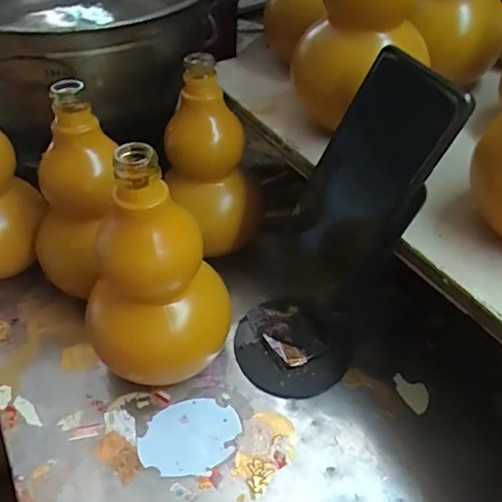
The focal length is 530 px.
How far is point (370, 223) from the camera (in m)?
0.33
